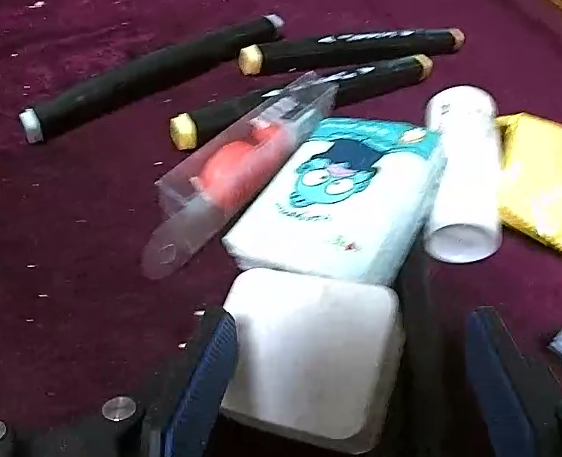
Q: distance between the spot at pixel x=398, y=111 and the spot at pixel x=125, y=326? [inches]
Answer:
6.6 inches
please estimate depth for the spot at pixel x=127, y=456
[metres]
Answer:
0.072 metres
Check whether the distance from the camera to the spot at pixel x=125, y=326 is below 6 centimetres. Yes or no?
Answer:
no
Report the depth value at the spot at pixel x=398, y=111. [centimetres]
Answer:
22.9 centimetres
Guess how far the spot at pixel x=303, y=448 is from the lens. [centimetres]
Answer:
13.4 centimetres
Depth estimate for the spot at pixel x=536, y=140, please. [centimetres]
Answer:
19.8 centimetres
